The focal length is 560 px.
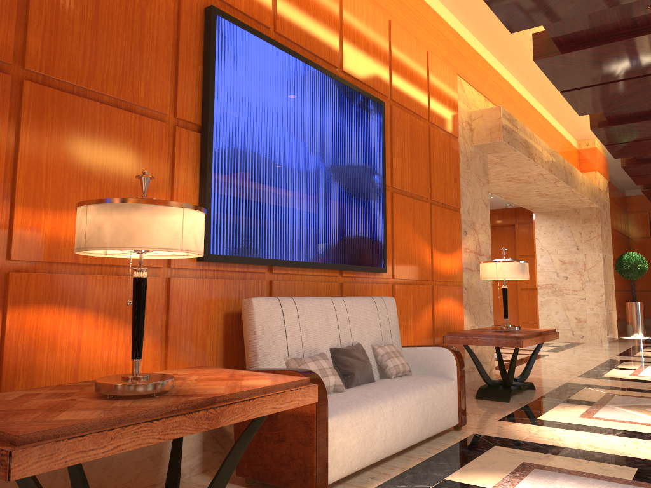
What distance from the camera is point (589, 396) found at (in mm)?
5314

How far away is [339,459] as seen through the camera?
272 centimetres

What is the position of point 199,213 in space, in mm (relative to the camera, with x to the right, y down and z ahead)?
(-456, -28, 2035)

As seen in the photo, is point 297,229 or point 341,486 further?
point 297,229

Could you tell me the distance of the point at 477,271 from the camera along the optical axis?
6589 mm

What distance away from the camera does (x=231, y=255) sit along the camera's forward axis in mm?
3182

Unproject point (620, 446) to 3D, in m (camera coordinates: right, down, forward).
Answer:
(1.88, 1.43, 3.58)

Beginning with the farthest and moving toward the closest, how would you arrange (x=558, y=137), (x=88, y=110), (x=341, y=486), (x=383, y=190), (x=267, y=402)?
(x=558, y=137)
(x=383, y=190)
(x=341, y=486)
(x=88, y=110)
(x=267, y=402)

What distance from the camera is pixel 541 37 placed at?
18.5ft

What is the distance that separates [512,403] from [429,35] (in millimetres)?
3713

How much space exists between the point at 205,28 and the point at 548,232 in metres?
10.5

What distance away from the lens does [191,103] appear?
122 inches

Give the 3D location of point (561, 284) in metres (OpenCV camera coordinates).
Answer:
(4.95, 1.32, 11.81)

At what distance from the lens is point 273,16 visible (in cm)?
377

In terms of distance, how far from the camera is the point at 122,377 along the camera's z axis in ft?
6.49

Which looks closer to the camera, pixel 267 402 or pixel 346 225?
pixel 267 402

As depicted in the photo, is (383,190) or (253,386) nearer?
(253,386)

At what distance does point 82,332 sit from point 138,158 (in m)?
0.87

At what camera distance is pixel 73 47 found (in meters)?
2.54

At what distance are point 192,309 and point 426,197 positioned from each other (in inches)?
122

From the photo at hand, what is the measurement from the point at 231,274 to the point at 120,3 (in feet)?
5.06

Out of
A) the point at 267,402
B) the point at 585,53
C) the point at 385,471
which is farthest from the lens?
the point at 585,53

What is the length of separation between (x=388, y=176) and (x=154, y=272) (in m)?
2.56
